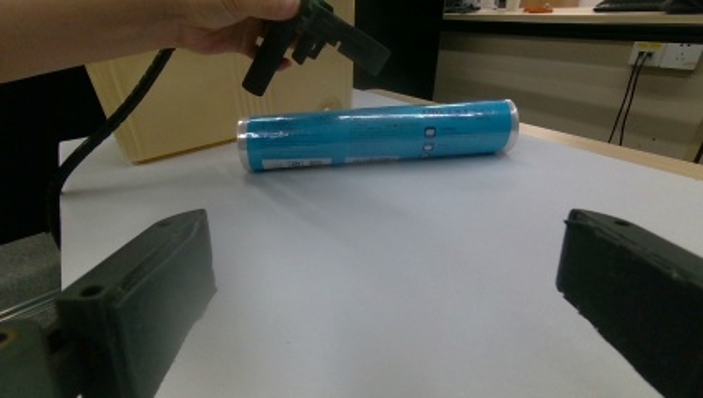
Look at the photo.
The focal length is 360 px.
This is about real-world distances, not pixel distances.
spatial distance the point at (620, 88) to the point at (617, 211): 59.0 inches
roll in frame: yes
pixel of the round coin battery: round coin battery not found
